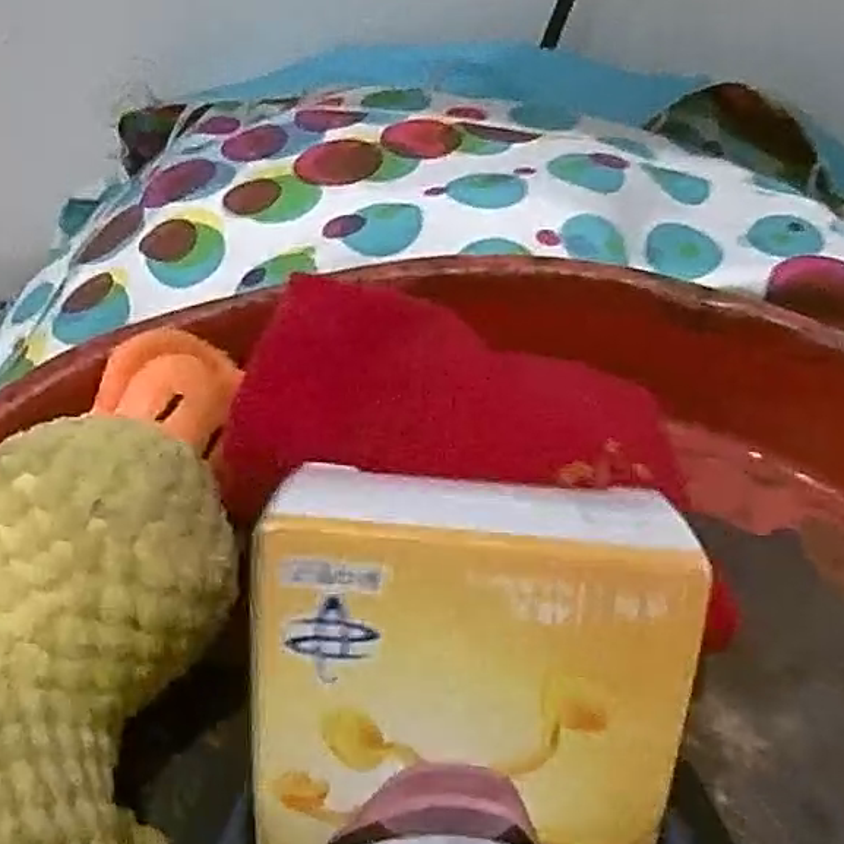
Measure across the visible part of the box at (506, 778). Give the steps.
Physical span ≈ 4.9 cm
Edge pixels: (255, 760), (668, 791)
Span in the image = √((668 - 255)² + (791 - 760)²) = 414 px
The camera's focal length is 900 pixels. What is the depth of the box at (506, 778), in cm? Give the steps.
Depth = focal length · physical span / span in the image = 900 · 4.9 / 414 = 10.7 cm
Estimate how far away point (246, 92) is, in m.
0.328
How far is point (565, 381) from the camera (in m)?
0.169
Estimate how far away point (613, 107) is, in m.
0.293
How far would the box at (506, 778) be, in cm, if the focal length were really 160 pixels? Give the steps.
Depth = focal length · physical span / span in the image = 160 · 4.9 / 414 = 1.9 cm
